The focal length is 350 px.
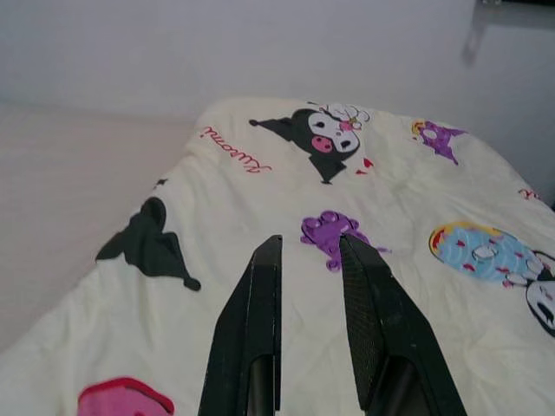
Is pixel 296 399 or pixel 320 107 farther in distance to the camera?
pixel 320 107

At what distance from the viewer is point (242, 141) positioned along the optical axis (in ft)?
2.077

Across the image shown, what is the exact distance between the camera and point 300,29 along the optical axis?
0.764m

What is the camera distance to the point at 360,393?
8.6cm

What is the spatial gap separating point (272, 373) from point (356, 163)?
0.603 meters

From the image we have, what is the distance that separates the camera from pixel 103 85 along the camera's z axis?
2.736 feet

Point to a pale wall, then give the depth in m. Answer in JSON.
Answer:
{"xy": [261, 44], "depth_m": 0.781}

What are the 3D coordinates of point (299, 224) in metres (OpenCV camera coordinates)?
(0.031, 0.028, 0.475)

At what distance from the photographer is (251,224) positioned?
462 mm

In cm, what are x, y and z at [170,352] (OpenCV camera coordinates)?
(-9.0, 12.5, 29.6)

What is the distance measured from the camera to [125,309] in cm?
32.1

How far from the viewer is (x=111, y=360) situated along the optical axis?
279 mm

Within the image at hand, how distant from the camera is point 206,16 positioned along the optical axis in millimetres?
772

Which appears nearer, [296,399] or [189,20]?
[296,399]

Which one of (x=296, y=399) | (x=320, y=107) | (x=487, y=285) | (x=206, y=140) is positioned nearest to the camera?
(x=296, y=399)

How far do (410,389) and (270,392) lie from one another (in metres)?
0.026

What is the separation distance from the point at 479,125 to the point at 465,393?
74.0 centimetres

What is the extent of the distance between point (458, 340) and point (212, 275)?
260 millimetres
